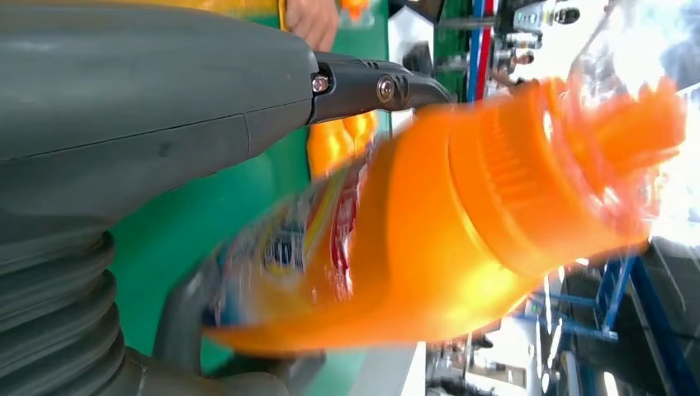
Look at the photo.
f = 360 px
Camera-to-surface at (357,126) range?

66 cm

